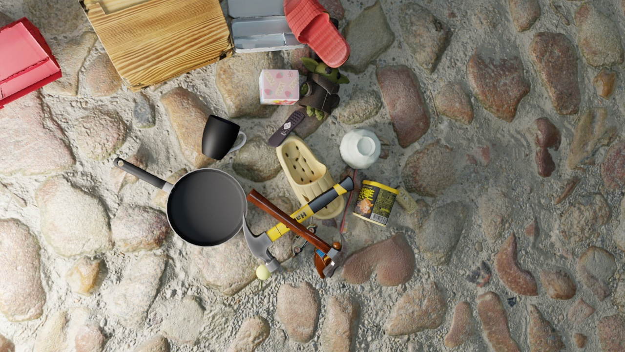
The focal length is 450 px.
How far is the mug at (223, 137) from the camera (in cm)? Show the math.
Opposite edges: (204, 127), (245, 142)
Physical size ~ 11.4 cm
Apparent size = sqrt((245 - 204)**2 + (142 - 127)**2) = 44 px
Distance from the camera = focal length * physical size / apparent size = 450 * 11.4 / 44 = 116.6 cm
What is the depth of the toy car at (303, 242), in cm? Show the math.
Opposite edges: (316, 224), (291, 257)
Physical size ~ 11.1 cm
Apparent size = sqrt((316 - 291)**2 + (257 - 224)**2) = 41 px
Distance from the camera = focal length * physical size / apparent size = 450 * 11.1 / 41 = 121.8 cm
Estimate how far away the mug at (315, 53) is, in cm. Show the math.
Opposite edges: (336, 19), (313, 59)
Physical size ~ 12.6 cm
Apparent size = sqrt((336 - 313)**2 + (59 - 19)**2) = 46 px
Distance from the camera = focal length * physical size / apparent size = 450 * 12.6 / 46 = 123.3 cm
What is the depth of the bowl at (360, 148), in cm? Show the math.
Opposite edges: (339, 148), (381, 148)
Physical size ~ 11.5 cm
Apparent size = 381 - 339 = 42 px
Distance from the camera = focal length * physical size / apparent size = 450 * 11.5 / 42 = 123.2 cm
